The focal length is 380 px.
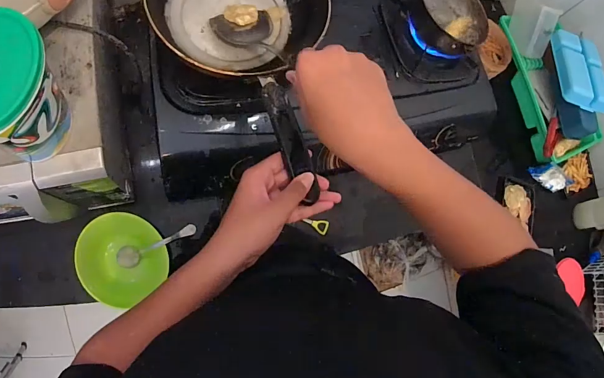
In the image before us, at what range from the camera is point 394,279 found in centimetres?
155.5

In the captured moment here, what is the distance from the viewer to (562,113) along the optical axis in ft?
2.747

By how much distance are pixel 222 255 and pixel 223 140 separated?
0.240 m

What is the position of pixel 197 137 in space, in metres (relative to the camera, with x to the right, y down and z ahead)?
(-0.159, -0.075, 0.559)

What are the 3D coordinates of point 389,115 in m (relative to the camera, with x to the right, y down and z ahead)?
(0.076, -0.062, 0.318)

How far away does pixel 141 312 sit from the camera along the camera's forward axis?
37.4 cm

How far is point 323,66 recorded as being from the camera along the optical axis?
0.318 metres

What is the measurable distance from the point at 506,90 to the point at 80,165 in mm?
1041

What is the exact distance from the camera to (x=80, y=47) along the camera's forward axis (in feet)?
1.221

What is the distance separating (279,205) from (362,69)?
15.6 cm

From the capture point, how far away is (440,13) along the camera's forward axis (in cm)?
65.8

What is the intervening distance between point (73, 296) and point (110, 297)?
0.071 metres

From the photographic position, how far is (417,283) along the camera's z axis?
1559 millimetres

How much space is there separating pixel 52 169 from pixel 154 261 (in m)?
0.288

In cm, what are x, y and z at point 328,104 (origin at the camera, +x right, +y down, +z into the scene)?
(2.3, -7.0, 31.4)

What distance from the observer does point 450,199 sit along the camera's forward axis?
0.331 m

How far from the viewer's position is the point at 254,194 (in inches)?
15.53
